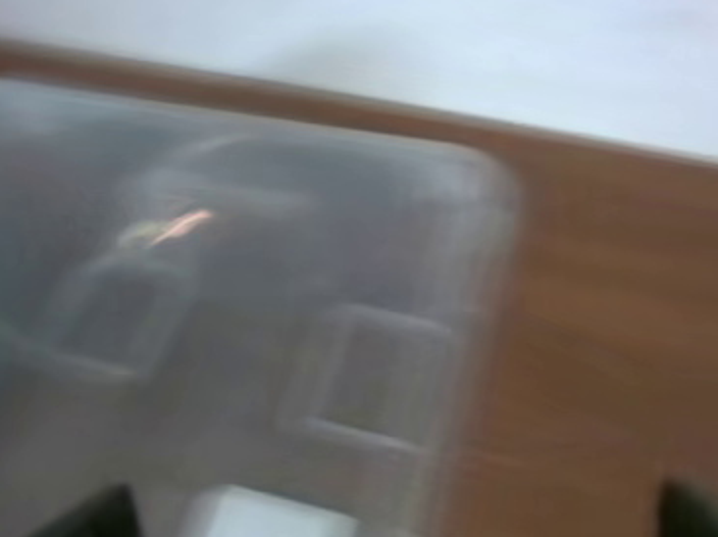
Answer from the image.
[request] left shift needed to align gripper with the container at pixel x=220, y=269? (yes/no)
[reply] yes
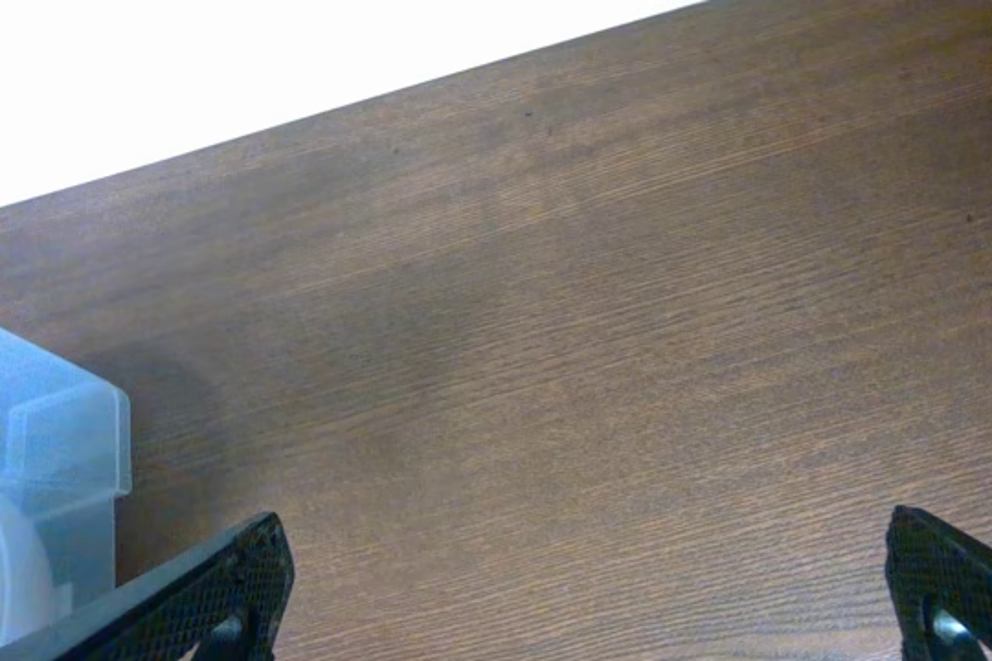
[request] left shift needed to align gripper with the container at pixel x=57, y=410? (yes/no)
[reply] yes
